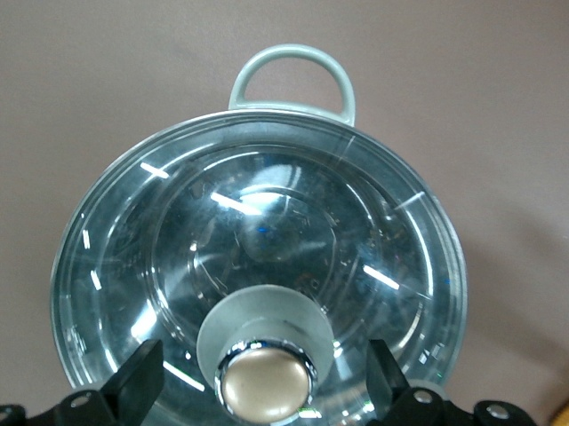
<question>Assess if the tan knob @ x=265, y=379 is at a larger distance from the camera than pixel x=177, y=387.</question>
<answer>No</answer>
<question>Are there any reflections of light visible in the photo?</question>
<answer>Yes, bright streaks on the glass</answer>
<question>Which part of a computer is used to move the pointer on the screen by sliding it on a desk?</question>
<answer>The mouse</answer>
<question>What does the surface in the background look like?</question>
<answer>A plain, brownish-grey surface</answer>
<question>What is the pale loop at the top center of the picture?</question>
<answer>It is a handle on the side of a pot.</answer>
